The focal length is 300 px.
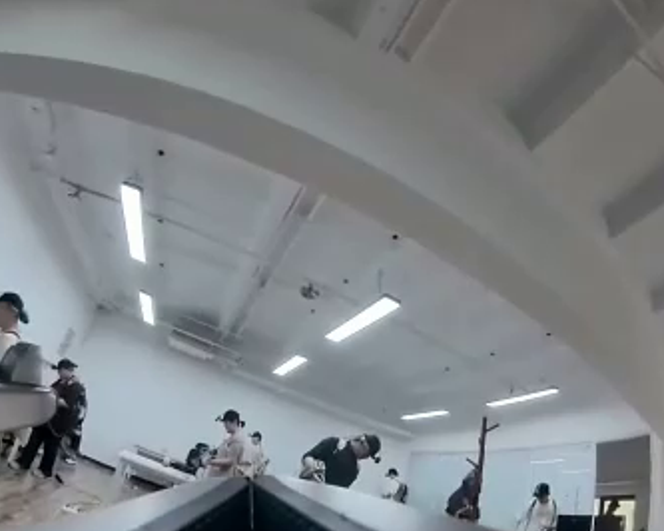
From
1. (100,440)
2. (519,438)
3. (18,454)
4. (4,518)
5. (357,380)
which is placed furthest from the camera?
(357,380)

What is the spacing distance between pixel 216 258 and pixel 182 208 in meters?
0.938

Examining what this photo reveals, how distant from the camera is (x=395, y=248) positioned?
3648 millimetres

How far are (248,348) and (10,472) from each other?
479.6cm

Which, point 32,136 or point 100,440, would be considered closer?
point 32,136

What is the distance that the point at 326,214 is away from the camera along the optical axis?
339.6 centimetres

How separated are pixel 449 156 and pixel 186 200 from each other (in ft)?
9.434

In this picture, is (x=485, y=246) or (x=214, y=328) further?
(x=214, y=328)

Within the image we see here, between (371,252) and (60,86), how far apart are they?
3.317 m

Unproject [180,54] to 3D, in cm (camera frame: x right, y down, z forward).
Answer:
(-55.0, -89.4, 105.3)

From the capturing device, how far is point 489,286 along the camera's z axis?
1.509m

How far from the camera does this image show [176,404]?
16.542 feet

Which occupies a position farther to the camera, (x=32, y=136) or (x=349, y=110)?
(x=32, y=136)

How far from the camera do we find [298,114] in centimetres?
111.4

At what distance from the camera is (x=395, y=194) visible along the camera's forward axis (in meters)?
1.220

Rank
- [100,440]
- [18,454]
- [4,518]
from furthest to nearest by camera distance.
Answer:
[100,440] → [18,454] → [4,518]

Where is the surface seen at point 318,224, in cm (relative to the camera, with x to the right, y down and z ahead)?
(-15.1, -46.7, 352.5)

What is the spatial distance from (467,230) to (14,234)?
175.42 inches

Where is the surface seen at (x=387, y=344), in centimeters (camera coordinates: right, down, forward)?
(104.0, 138.6, 543.8)

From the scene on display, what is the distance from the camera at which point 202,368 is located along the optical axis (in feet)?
18.518

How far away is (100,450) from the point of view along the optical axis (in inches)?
155.32

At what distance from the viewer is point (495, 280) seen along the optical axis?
4.813ft

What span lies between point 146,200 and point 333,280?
2696 millimetres
